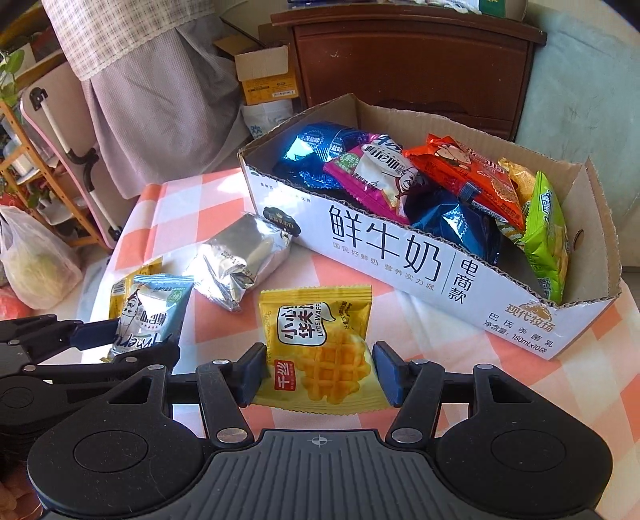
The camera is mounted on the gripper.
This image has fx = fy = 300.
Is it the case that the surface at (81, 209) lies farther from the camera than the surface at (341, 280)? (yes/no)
Yes.
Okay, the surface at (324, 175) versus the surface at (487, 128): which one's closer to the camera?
The closer one is the surface at (324, 175).
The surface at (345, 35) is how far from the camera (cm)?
The camera is 36.9 centimetres from the surface at (345, 35).
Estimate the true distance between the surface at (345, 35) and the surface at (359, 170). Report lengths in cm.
My estimate is 37.1 centimetres.
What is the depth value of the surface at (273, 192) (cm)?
It's about 22.6 centimetres away.
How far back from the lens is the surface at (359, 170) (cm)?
It's 18.9 centimetres away.
